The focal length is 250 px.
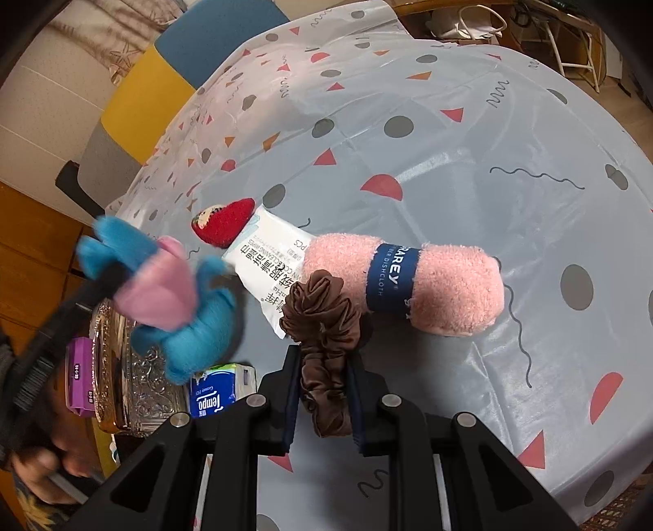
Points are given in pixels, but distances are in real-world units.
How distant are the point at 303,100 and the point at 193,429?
363 mm

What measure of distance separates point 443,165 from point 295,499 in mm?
306

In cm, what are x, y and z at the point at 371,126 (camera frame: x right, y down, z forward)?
(5.5, -17.0, 22.5)

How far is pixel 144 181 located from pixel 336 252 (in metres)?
0.845

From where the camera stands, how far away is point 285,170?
0.269 metres

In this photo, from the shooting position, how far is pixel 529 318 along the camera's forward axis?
0.117 meters

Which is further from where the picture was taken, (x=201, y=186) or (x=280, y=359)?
(x=201, y=186)

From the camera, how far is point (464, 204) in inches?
6.27

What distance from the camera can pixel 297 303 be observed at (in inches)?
4.27

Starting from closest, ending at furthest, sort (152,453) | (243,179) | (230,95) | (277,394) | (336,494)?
(152,453), (277,394), (336,494), (243,179), (230,95)

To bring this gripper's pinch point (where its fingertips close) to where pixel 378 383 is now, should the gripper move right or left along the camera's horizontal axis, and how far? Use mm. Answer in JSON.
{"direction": "right", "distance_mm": 22}

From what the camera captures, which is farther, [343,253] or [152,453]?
[343,253]

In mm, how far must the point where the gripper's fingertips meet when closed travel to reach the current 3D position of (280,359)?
82

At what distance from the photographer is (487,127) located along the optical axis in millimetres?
159

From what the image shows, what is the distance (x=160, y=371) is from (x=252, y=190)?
0.778 ft

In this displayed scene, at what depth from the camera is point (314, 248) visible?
0.164 metres

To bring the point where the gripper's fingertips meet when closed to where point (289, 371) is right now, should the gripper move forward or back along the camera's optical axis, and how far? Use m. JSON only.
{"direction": "back", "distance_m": 0.034}

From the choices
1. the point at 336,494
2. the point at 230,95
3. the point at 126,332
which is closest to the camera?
the point at 336,494

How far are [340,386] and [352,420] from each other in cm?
2.4

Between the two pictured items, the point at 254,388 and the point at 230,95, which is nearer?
the point at 254,388

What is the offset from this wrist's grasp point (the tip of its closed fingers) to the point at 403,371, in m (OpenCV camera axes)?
(0.053, 0.020, 0.022)

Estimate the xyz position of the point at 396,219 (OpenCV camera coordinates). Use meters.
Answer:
(0.059, -0.051, 0.184)

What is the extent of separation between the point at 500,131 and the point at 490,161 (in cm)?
4.5

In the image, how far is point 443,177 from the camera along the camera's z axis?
6.81 inches

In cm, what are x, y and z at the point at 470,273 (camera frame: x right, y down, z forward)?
(7.8, -0.6, 11.4)

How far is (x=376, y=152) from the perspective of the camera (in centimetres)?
21.3

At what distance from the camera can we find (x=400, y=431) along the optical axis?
0.203 feet
